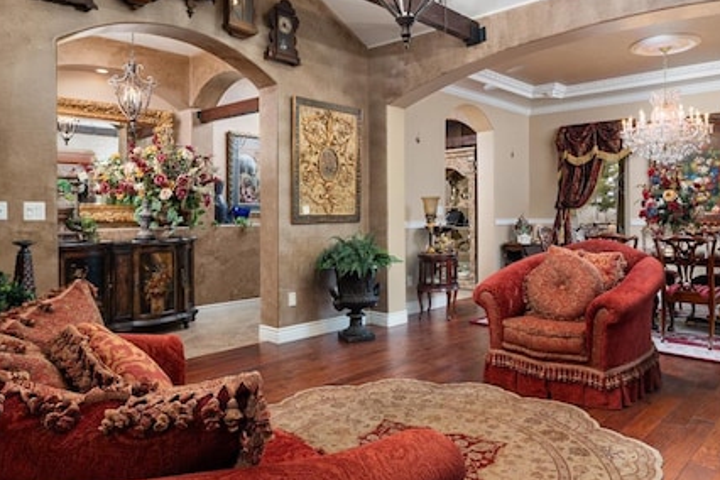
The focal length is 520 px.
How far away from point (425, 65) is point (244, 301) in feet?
12.4

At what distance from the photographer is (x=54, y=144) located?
11.3 ft

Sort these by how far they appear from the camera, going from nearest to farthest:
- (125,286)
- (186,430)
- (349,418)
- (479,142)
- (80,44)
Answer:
(186,430), (349,418), (125,286), (80,44), (479,142)

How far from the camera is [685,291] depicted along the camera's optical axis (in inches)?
173

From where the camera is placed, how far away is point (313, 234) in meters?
5.02

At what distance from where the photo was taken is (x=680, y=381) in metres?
3.53

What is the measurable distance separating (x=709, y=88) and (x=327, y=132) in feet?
15.9

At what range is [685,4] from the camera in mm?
3348

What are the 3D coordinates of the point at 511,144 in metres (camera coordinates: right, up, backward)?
(2.24, 1.41, -7.53)

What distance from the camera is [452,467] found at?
1.05 meters

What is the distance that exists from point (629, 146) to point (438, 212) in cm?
277

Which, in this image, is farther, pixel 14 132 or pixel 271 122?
pixel 271 122

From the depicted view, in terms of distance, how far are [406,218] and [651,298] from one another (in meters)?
3.07

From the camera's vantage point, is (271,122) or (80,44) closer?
(271,122)

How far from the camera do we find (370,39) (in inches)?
206

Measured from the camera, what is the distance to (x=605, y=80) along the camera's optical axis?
22.1ft

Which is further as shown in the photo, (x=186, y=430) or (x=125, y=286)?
(x=125, y=286)

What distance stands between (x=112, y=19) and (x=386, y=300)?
3.40 m

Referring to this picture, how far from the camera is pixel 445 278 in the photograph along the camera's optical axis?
19.3 feet

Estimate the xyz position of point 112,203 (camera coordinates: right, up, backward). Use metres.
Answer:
(-2.69, 0.41, -5.90)

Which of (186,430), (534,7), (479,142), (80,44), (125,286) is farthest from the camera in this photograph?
(479,142)

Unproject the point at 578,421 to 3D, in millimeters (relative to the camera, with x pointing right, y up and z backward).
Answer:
(1208, -994, -2878)

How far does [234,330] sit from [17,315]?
379 centimetres
